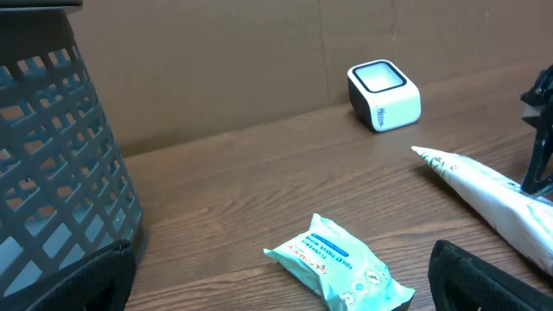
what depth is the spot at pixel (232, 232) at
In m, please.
0.348 meters
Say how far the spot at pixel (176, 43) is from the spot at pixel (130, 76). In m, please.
0.121 meters
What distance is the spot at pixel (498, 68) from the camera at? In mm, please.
603 millimeters
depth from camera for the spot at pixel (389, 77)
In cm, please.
48.8 centimeters
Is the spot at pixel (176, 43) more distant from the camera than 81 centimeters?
no
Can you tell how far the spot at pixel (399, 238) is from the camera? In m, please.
0.288 meters
